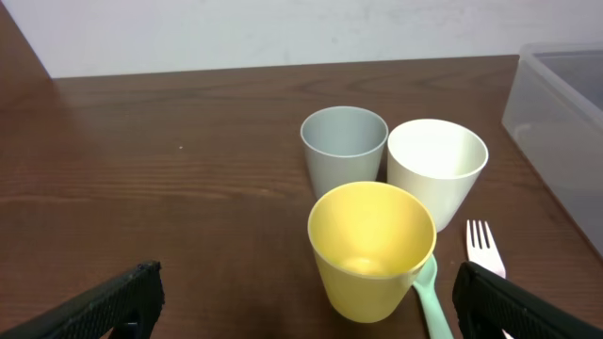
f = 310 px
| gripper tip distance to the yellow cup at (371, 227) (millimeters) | 151 |
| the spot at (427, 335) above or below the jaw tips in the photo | below |
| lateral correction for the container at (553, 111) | right |
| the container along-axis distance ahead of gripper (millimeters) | 221 |
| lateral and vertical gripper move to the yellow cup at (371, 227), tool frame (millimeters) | 53 to the right; 71 down |
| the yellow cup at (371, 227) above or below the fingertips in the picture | above |
